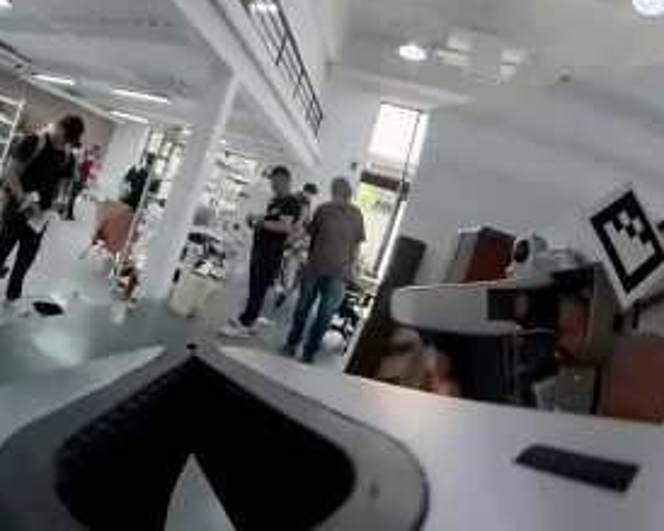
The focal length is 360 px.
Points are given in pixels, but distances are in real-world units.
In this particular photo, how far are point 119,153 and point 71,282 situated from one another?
2875mm

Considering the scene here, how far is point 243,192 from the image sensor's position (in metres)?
4.88

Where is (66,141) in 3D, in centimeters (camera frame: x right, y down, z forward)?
(-189.3, -85.0, 207.4)

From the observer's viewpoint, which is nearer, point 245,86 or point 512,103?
point 512,103

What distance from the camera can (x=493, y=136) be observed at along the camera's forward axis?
206.1cm

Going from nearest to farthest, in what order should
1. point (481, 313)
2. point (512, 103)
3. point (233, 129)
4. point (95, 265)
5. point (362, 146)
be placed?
point (481, 313) < point (512, 103) < point (95, 265) < point (233, 129) < point (362, 146)

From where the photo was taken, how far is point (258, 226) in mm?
3458

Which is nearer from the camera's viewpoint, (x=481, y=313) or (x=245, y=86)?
(x=481, y=313)

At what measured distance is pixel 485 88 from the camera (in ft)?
25.27

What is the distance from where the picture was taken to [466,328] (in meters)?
0.24

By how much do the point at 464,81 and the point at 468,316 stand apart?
29.327 feet

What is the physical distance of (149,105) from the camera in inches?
192.25

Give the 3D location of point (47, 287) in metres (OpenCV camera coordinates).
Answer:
(-2.670, 0.363, 2.887)

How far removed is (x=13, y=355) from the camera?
59.24 inches

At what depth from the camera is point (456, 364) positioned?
0.27 metres

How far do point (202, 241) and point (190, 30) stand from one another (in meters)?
2.76

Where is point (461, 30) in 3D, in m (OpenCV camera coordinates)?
(2.858, -4.314, 6.569)

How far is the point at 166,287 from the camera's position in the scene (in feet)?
11.46

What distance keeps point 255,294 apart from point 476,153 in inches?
91.72

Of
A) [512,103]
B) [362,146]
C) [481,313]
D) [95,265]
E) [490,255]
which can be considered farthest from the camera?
[362,146]

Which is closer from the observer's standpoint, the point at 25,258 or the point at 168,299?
the point at 25,258

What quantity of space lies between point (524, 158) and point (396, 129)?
7097 millimetres

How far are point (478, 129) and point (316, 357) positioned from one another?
284.1 centimetres
